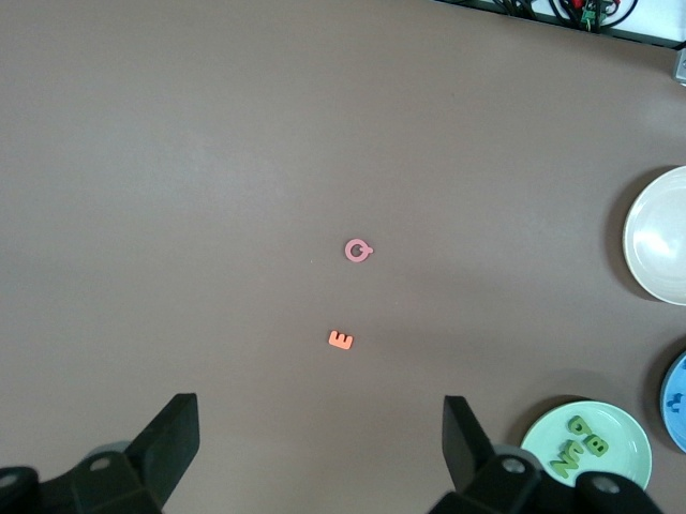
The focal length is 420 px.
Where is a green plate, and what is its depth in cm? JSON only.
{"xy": [582, 436], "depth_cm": 61.7}
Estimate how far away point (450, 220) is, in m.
0.593
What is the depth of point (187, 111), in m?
0.574
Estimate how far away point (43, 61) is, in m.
0.565
